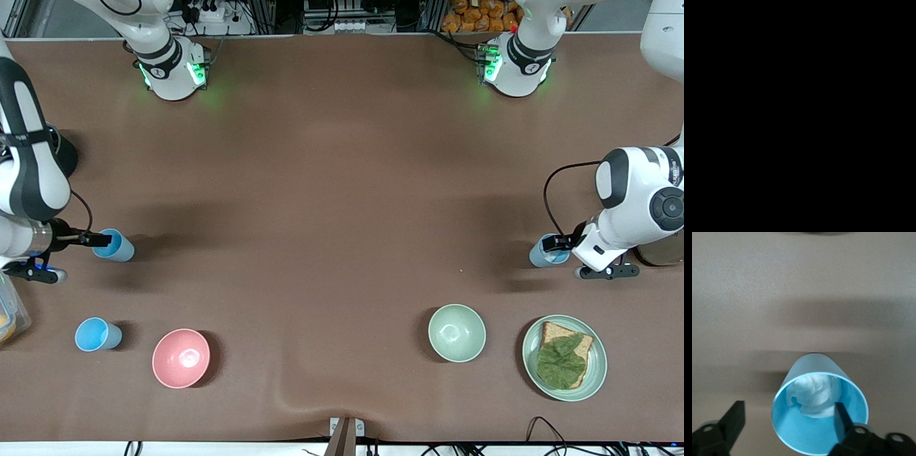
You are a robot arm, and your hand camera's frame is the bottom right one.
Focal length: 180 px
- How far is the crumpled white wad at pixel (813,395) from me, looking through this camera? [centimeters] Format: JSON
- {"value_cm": 19.8}
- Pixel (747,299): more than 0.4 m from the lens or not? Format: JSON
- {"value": false}
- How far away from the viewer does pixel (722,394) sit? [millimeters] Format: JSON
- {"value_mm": 229}
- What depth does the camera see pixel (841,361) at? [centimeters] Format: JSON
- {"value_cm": 21.8}
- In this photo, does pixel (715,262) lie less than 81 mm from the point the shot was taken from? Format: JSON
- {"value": false}
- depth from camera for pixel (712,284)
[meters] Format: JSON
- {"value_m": 0.196}
